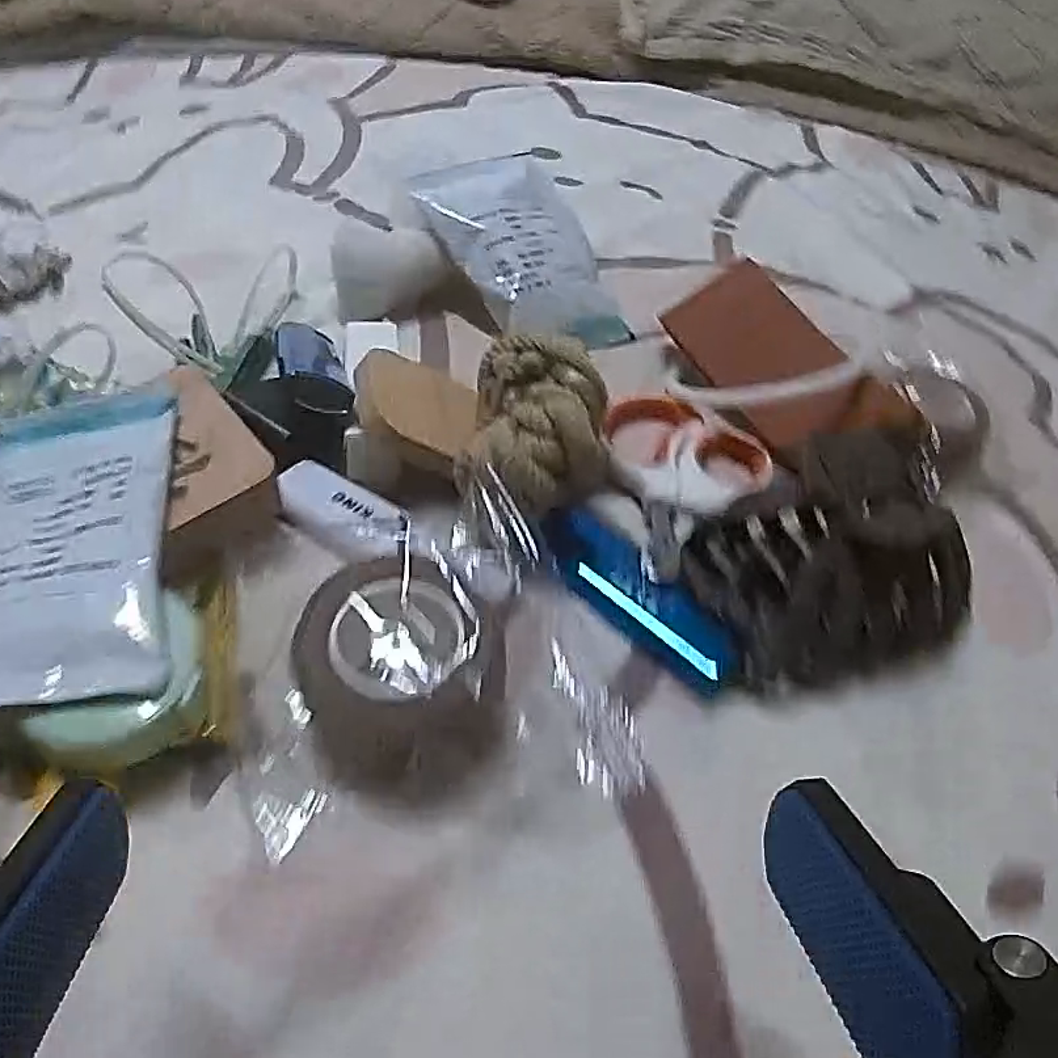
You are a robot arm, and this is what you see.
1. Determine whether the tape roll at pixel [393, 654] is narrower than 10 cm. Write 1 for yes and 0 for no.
1
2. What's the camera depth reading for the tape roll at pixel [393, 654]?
17.0 cm.
